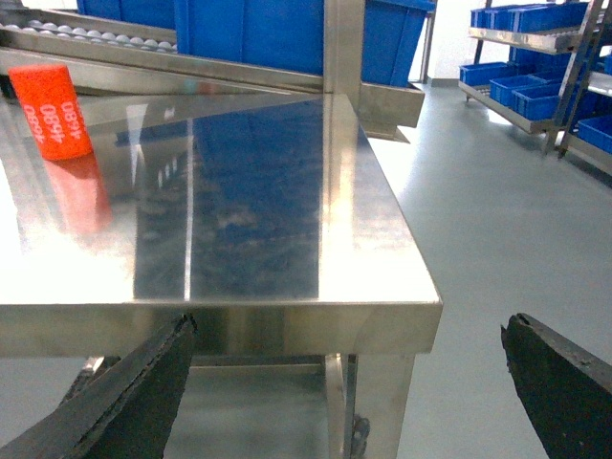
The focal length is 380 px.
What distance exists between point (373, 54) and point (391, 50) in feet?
0.113

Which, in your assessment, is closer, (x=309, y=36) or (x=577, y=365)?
(x=577, y=365)

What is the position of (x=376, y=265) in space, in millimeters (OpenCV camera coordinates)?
(36, 16, 223)

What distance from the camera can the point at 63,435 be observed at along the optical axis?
0.204ft

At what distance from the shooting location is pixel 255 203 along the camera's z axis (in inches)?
11.80

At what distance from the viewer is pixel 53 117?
1.178ft

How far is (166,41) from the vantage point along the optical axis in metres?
1.046

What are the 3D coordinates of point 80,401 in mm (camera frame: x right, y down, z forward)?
(-43, 30, 70)

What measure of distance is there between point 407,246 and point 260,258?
0.092 metres

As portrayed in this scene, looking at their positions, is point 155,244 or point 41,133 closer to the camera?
point 155,244

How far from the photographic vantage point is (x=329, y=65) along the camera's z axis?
2.147 feet

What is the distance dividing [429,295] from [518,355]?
0.348ft

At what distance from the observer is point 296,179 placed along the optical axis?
34.4cm

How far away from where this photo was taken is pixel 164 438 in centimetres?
8.8

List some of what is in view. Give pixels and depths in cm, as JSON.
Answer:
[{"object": "capacitor", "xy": [51, 110], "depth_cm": 35.6}]

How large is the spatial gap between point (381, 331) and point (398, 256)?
4.9 centimetres

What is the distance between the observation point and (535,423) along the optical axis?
8.7 centimetres

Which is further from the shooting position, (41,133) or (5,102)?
(5,102)
